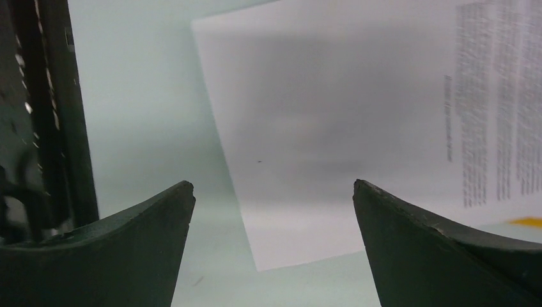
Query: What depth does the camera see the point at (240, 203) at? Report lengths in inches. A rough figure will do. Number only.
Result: 9
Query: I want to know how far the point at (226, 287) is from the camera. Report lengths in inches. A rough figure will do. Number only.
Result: 10
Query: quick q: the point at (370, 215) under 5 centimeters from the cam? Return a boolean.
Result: false
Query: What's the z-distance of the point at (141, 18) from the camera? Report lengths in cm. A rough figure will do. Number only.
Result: 18
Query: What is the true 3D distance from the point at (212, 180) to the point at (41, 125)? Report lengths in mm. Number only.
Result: 130
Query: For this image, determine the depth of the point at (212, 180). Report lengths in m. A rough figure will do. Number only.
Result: 0.22
